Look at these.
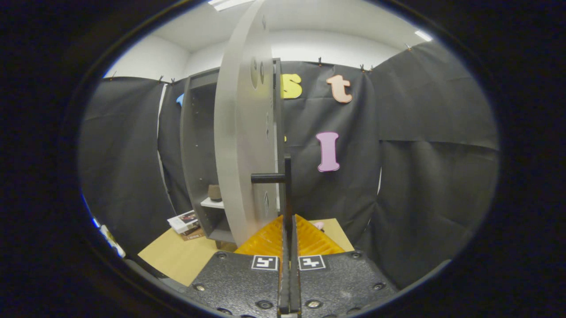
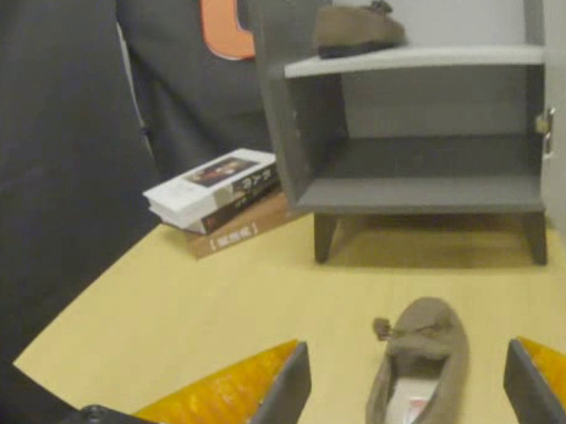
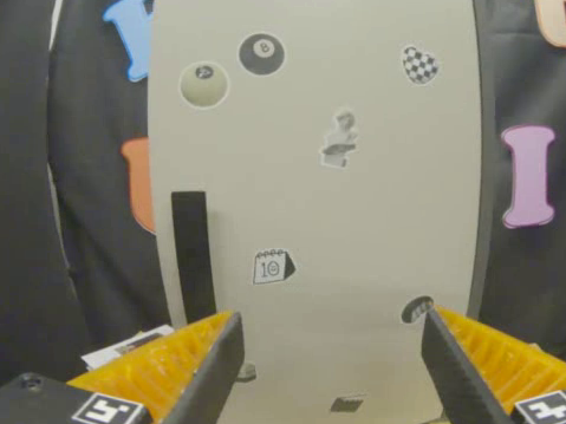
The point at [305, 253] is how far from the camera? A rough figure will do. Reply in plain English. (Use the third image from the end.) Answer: In camera coordinates, the point at [305, 253] has a depth of 6cm.
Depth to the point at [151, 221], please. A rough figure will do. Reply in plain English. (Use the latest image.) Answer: The point at [151, 221] lies at roughly 104cm from the camera.
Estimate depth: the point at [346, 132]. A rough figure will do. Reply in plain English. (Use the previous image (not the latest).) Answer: Relative to the camera, the point at [346, 132] sits at a depth of 76cm.
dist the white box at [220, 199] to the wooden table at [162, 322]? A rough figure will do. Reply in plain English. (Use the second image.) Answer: Straight-line distance, the white box at [220, 199] to the wooden table at [162, 322]: 28cm.
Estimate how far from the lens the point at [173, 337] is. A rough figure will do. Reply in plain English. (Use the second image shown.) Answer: In camera coordinates, the point at [173, 337] has a depth of 53cm.
